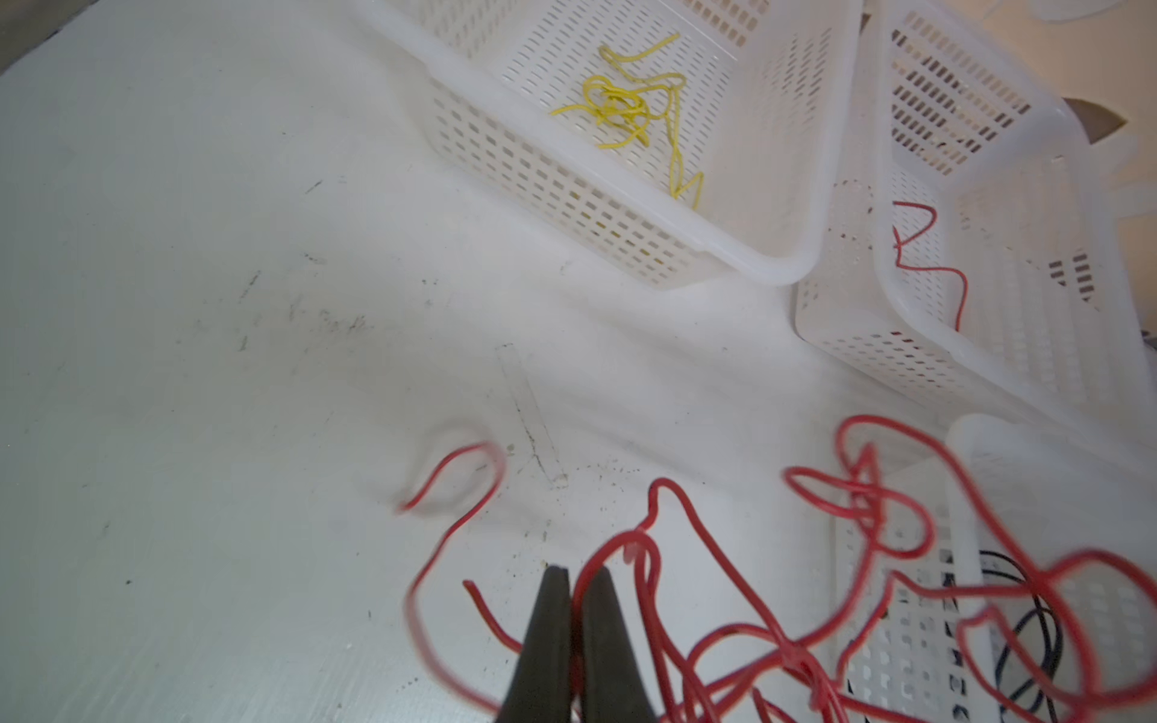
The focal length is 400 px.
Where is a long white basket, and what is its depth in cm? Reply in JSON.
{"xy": [508, 56], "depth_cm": 31.0}
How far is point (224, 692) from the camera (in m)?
0.171
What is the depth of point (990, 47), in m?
0.375
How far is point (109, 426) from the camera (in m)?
0.182
